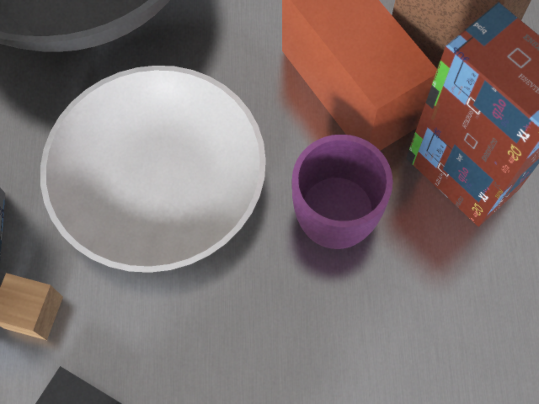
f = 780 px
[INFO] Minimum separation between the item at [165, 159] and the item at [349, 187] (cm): 1.5 cm
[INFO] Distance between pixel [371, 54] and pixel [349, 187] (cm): 7.2 cm
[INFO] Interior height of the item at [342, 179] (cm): 4.0 cm
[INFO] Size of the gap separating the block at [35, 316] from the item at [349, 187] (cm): 12.3 cm
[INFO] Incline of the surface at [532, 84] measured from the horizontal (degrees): 0°
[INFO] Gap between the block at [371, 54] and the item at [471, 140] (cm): 0.9 cm
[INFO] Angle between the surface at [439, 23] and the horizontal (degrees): 90°
